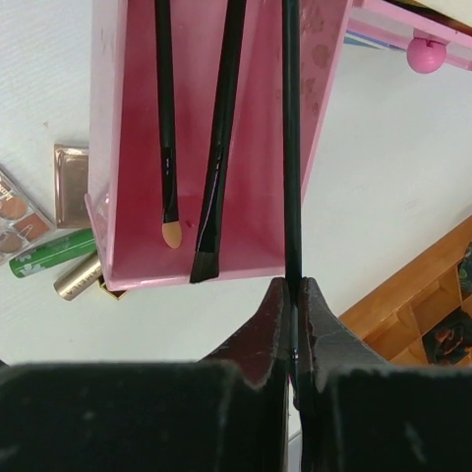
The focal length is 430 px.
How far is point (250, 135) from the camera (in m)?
0.201
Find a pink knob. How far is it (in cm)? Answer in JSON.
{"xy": [427, 55], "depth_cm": 20.4}
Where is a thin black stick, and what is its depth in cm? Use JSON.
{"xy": [291, 147], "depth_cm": 13.0}
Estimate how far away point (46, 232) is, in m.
0.342
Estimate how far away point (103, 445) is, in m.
0.030
